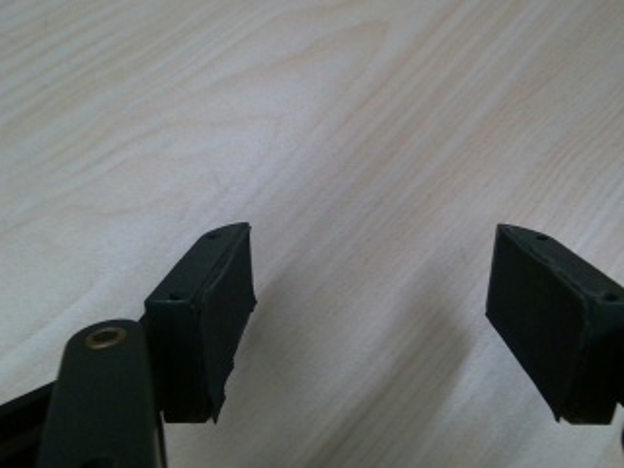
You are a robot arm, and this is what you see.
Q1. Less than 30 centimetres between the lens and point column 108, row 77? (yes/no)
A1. Yes

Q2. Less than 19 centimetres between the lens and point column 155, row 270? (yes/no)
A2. Yes

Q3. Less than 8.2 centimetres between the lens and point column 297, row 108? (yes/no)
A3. No

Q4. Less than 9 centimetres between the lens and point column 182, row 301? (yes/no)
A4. Yes

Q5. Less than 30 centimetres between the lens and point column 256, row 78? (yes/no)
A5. Yes

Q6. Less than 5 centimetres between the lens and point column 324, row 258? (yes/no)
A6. No

